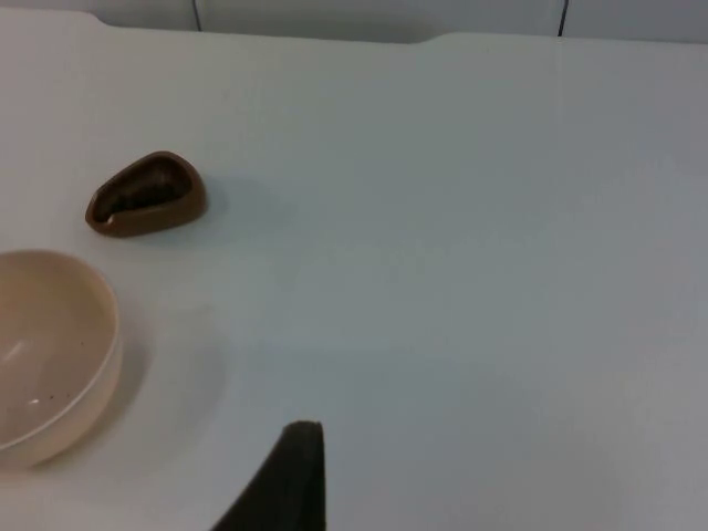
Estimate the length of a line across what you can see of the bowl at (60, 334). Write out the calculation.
Real span ≈ 12.8 cm
Opposite edges: (60, 253), (60, 451)
Span in the image = 451 - 253 = 198 px
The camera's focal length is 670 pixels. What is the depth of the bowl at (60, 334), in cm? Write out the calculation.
Depth = focal length · real span / span in the image = 670 · 12.8 / 198 = 43.3 cm
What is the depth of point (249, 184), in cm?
57.9
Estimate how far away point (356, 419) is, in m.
0.43
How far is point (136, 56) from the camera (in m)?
0.72
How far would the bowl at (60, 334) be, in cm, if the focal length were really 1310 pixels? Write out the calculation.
Depth = focal length · real span / span in the image = 1310 · 12.8 / 198 = 84.7 cm
